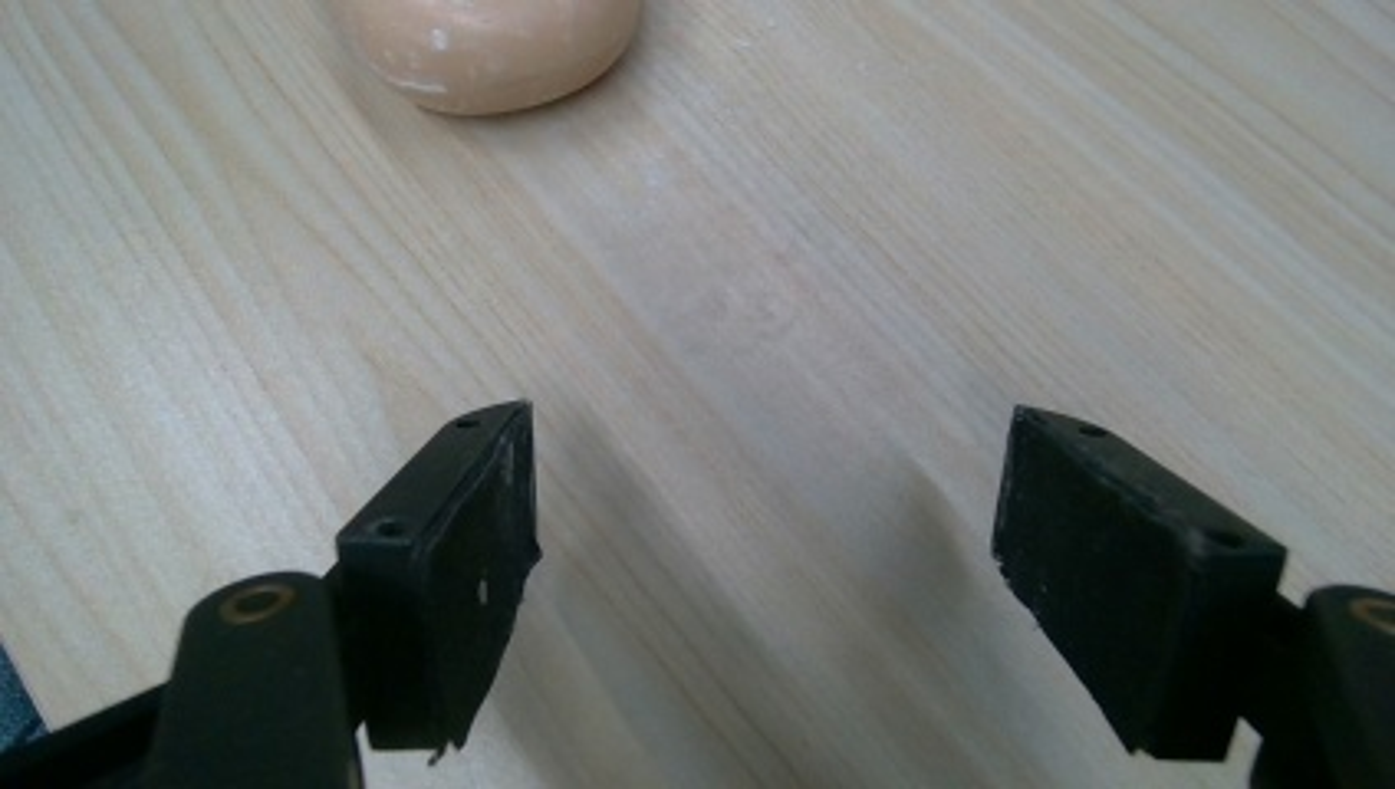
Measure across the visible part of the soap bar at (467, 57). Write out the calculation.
Physical size ≈ 4.3 cm
Opposite edges: (363, 57), (616, 57)
Size in pixels = 616 - 363 = 253 px
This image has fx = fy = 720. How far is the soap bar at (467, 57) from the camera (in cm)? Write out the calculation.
Distance from the camera = focal length × physical size / size in pixels = 720 × 4.3 / 253 = 12.2 cm
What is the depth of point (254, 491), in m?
0.12
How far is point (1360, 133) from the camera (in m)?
0.13
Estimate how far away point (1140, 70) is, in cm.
13.7
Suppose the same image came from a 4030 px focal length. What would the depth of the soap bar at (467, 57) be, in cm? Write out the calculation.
Distance from the camera = focal length × physical size / size in pixels = 4030 × 4.3 / 253 = 68.5 cm
